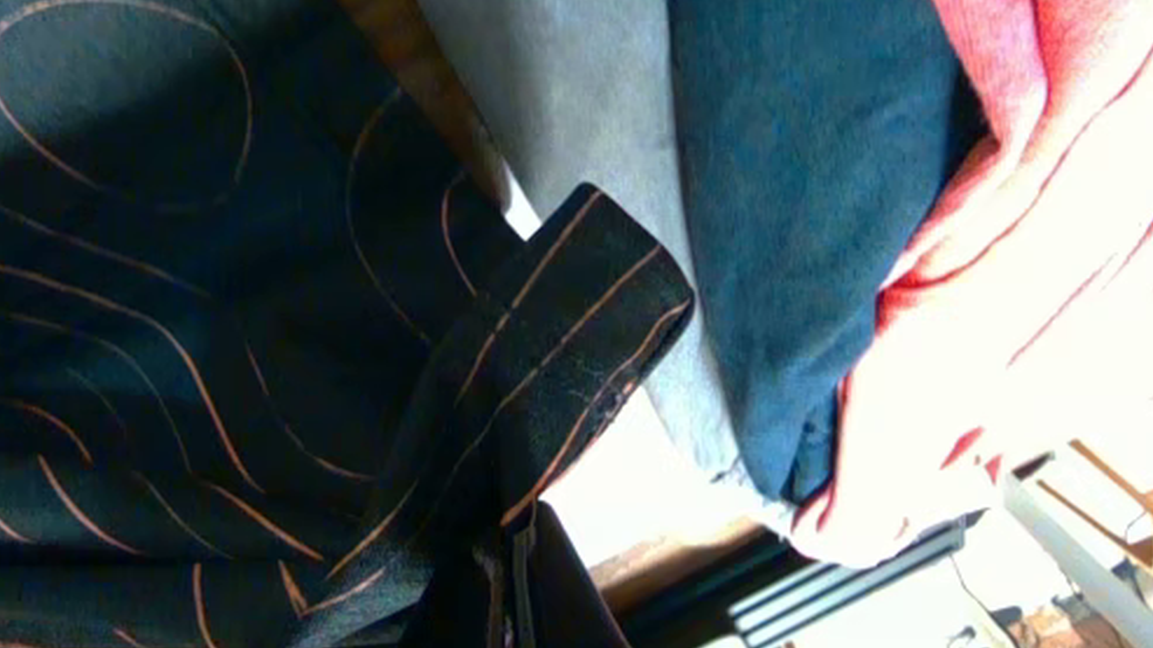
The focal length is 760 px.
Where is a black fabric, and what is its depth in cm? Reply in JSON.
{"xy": [829, 120], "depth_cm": 12.4}
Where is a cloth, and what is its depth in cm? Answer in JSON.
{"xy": [185, 363], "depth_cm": 16.4}
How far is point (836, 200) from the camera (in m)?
0.132
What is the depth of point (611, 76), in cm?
14.0
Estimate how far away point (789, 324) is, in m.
0.155
